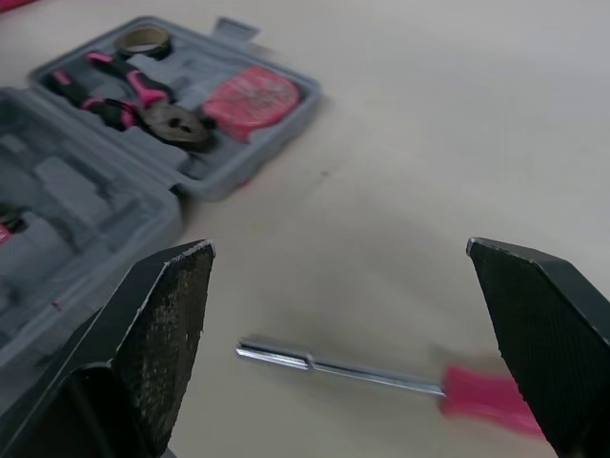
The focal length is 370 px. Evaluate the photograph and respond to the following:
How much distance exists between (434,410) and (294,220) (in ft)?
0.38

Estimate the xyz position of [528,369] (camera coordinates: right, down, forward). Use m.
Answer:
(0.045, 0.028, 0.074)

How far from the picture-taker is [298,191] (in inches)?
9.04

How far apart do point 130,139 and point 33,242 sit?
0.281 ft

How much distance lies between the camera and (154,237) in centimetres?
19.5

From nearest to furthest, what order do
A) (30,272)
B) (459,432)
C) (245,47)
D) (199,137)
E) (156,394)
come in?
(156,394)
(459,432)
(30,272)
(199,137)
(245,47)

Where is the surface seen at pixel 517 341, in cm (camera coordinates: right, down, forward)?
(4.5, 2.4, 7.8)

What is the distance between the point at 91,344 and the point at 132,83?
274mm

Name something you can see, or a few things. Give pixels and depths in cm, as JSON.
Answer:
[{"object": "pink-handled screwdriver", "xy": [382, 373], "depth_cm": 16.0}]

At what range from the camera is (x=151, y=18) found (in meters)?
0.33

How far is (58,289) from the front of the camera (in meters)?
0.19

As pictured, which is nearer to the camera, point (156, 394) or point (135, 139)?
point (156, 394)

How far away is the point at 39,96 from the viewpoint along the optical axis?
27.5 centimetres

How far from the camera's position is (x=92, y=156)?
0.24 m

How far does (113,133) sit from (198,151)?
0.193 feet

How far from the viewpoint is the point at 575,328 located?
0.202 ft

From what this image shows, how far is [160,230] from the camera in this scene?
0.20 metres

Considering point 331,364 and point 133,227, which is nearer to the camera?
point 331,364
